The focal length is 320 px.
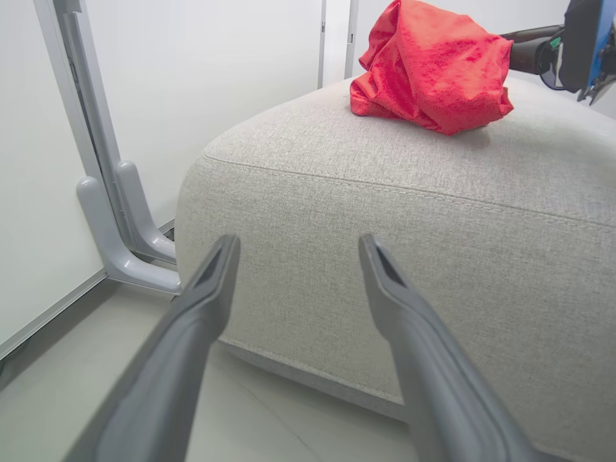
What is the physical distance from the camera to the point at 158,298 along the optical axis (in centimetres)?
60.0

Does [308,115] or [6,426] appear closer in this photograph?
[308,115]

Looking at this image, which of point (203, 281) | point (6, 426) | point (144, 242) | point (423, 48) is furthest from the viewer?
point (144, 242)

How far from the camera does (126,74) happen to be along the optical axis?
509mm

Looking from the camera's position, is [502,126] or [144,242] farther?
[144,242]

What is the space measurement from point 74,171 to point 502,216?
0.555 meters

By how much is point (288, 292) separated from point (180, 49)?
1.867 ft

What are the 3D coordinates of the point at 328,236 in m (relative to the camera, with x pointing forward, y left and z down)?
(0.265, -0.018, 0.004)

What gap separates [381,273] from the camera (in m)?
0.081

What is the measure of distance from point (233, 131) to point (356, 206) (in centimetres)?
18.7

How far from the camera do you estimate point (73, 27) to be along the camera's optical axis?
1.358 ft

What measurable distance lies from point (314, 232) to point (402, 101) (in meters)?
0.158

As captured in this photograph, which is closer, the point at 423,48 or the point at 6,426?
the point at 423,48

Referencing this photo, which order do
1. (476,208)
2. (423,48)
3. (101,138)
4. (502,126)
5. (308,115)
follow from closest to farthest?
(476,208) < (423,48) < (502,126) < (308,115) < (101,138)

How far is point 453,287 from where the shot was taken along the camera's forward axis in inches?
9.44

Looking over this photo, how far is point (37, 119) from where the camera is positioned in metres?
0.398

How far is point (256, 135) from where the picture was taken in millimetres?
327

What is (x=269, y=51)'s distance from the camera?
0.930 metres

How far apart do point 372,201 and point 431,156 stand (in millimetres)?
67

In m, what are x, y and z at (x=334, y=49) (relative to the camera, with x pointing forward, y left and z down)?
(1.339, -0.119, -0.801)

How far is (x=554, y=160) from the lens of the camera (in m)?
0.245

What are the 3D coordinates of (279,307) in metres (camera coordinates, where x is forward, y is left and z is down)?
(0.315, 0.028, 0.076)

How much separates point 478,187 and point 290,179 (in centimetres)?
15.2
